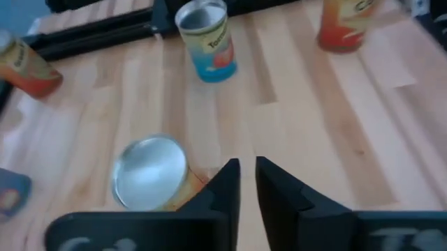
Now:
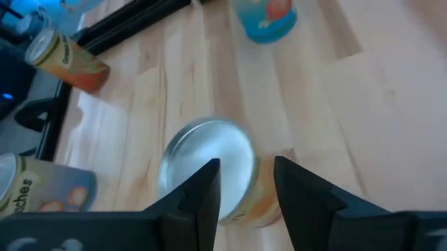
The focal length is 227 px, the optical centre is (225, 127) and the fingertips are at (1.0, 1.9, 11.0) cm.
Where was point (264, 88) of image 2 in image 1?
[205, 118]
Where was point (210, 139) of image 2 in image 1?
[156, 151]
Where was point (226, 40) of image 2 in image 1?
[180, 74]
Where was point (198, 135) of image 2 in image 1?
[147, 148]
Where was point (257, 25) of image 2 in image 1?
[205, 68]
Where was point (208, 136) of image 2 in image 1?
[155, 149]
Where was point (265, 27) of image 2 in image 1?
[211, 71]
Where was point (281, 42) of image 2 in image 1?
[223, 84]
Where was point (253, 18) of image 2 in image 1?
[203, 63]
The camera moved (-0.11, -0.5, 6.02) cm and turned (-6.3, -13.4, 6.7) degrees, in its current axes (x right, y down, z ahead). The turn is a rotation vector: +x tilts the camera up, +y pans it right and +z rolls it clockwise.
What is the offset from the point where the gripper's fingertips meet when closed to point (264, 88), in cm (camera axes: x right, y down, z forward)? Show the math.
Same point in image 1: (205, 118)
Lens distortion: small
Without the rotation = (205, 118) rotated by (6.3, 13.4, -6.7) degrees = (256, 92)
Shift in x = 256 - 264 = -8 px, too small to triangulate
Depth ≈ 25.0 cm
Right of the camera = (x - centre x) · depth / focal length = (264 - 225) · 25.0 / 227 = 4.3 cm
Down from the camera = (y - centre y) · depth / focal length = (88 - 127) · 25.0 / 227 = -4.3 cm
Offset = (right, down, depth) - fingertips = (4.3, -4.3, 25.0) - (1.0, 1.9, 11.0) = (3.3, -6.2, 14.0) cm
Between the fingers? no
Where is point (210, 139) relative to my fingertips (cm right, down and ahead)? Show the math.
Same point in image 1: (156, 151)
Lens distortion: small
Without the rotation = (156, 151) rotated by (6.3, 13.4, -6.7) degrees = (213, 130)
Shift in y = 130 - 139 = -9 px, too small to triangulate
Depth ≈ 13.5 cm
Right of the camera = (x - centre x) · depth / focal length = (210 - 225) · 13.5 / 227 = -0.9 cm
Down from the camera = (y - centre y) · depth / focal length = (139 - 127) · 13.5 / 227 = 0.7 cm
Offset = (right, down, depth) - fingertips = (-0.9, 0.7, 13.5) - (1.0, 1.9, 11.0) = (-1.9, -1.2, 2.5) cm
Between the fingers? no
